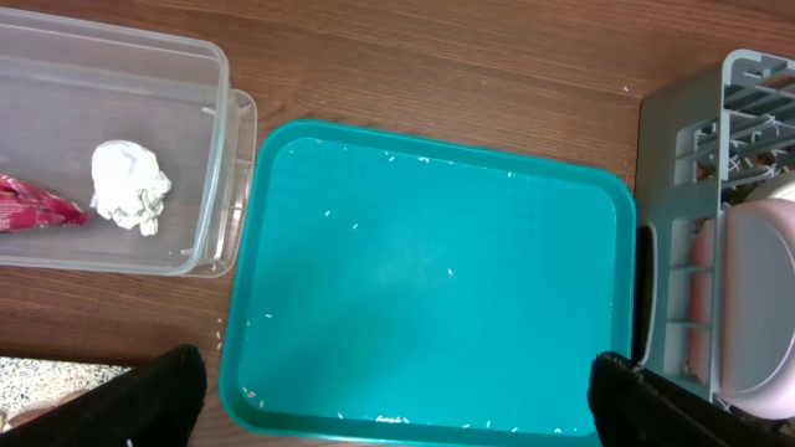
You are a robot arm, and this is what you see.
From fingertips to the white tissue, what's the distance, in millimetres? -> 353 millimeters.
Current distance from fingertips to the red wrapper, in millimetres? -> 403 millimeters.
